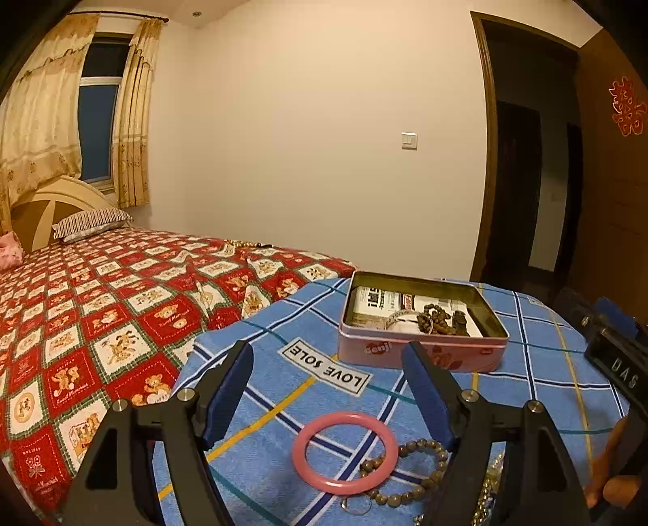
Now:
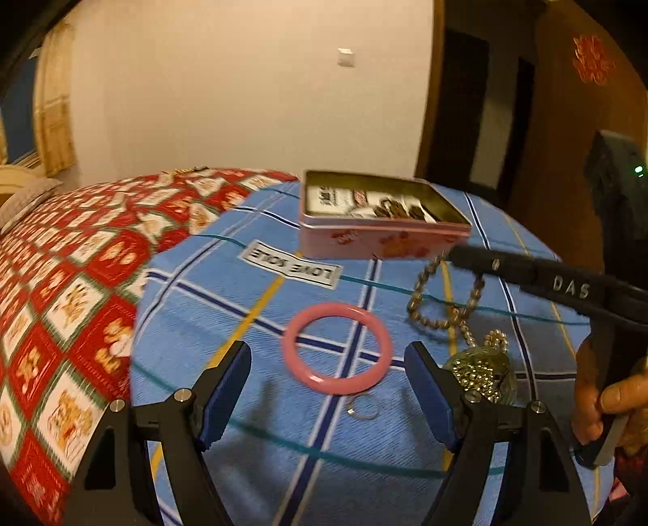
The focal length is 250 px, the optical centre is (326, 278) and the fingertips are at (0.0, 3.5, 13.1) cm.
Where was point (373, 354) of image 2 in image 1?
[377, 463]
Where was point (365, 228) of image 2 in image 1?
[398, 341]
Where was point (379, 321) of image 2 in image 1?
[392, 434]
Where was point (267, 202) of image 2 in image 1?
[316, 298]
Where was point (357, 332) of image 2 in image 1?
[368, 441]
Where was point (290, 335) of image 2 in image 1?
[306, 433]
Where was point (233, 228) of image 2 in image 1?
[280, 321]
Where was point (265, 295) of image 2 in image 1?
[294, 393]
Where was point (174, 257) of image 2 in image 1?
[219, 340]
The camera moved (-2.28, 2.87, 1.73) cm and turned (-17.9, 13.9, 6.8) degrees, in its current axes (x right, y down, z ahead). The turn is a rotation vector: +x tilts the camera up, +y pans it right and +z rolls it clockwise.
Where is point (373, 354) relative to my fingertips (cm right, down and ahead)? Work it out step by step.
Match in image 1: (377, 463)
Lens distortion: too large to triangulate
Depth by eye ≈ 16.6 cm
Right of the camera ≈ 3.3 cm
Down from the camera ≈ 5.3 cm
Offset = (right, down, depth) - fingertips = (3.3, 5.3, 16.6) - (0.0, 3.5, 13.1) = (3.3, 1.8, 3.5) cm
Between the fingers? no
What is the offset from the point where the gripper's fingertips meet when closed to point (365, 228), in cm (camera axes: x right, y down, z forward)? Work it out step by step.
Match in image 1: (398, 341)
Lens distortion: too large to triangulate
Depth by eye ≈ 23.7 cm
Right of the camera ≈ 3.8 cm
Down from the camera ≈ -4.9 cm
Offset = (right, down, depth) - fingertips = (3.8, -4.9, 23.7) - (0.0, 3.5, 13.1) = (3.8, -8.4, 10.6) cm
Between the fingers? no
